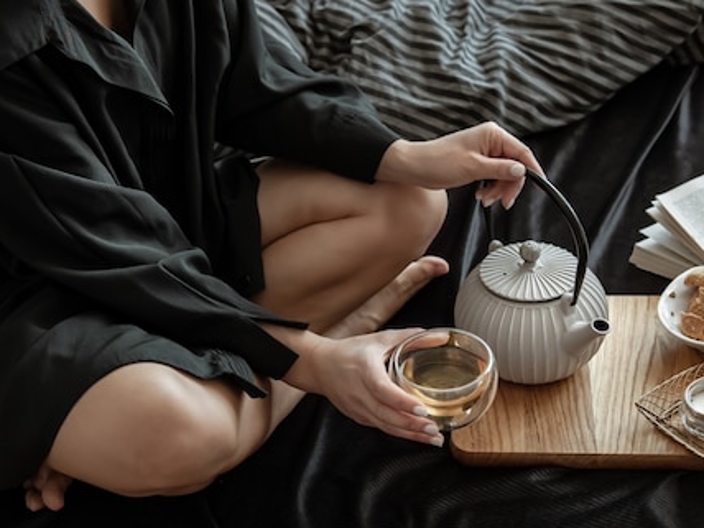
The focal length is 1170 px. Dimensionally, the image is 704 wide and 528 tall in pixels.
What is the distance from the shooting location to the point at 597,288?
1.19 metres

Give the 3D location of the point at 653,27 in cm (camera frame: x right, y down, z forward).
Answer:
(42, -33, 163)

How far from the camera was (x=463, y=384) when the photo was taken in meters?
1.09

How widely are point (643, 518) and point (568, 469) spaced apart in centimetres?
9

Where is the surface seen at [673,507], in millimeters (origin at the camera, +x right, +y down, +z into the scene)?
(309, 234, 1127)

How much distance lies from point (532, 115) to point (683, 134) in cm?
21

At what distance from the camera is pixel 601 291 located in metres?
1.20

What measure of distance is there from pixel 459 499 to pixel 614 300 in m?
0.33

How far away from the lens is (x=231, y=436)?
110cm

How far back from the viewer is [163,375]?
105 cm

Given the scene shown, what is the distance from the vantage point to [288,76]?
1.31 metres

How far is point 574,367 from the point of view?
1.19 m

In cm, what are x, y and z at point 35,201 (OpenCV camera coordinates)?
(-29, -6, 106)

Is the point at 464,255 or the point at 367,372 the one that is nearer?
the point at 367,372

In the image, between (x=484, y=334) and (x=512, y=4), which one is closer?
(x=484, y=334)

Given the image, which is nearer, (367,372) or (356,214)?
(367,372)

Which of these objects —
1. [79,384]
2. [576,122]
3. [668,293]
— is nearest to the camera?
[79,384]

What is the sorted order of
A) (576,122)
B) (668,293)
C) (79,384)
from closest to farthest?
(79,384) < (668,293) < (576,122)

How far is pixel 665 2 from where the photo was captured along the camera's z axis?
5.36 feet

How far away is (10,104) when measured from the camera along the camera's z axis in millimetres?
1060

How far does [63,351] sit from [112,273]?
8cm

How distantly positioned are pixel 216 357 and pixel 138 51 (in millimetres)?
324

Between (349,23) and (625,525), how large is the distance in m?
0.84
